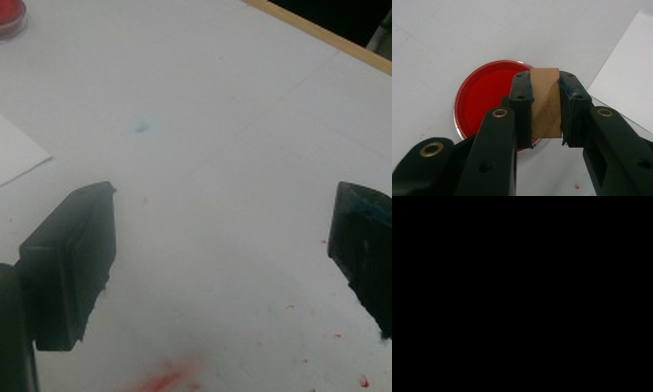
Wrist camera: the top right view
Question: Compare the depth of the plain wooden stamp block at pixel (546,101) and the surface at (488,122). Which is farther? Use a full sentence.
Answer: Between the plain wooden stamp block at pixel (546,101) and the surface at (488,122), the more distant from the lens is the plain wooden stamp block at pixel (546,101).

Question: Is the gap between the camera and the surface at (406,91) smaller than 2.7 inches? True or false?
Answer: false

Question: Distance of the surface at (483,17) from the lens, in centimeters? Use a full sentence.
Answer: The camera sees the surface at (483,17) at a depth of 18.4 centimeters.

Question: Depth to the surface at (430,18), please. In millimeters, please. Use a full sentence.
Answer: From the lens, the surface at (430,18) is about 188 millimeters away.

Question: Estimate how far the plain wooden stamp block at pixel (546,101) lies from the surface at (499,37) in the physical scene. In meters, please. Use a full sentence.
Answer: The Euclidean distance from the surface at (499,37) to the plain wooden stamp block at pixel (546,101) measures 0.103 meters.

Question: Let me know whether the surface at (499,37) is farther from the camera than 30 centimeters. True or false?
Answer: false

